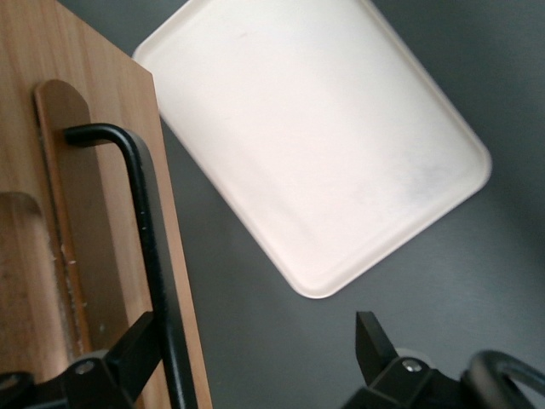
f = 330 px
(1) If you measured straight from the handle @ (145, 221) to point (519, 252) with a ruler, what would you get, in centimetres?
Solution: 42 cm.
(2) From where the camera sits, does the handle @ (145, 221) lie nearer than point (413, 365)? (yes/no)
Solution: No.
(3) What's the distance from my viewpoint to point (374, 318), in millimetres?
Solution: 128 mm.
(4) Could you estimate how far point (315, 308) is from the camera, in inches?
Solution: 16 in.
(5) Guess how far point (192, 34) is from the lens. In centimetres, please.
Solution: 40 cm.
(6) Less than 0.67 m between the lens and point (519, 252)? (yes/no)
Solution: Yes.
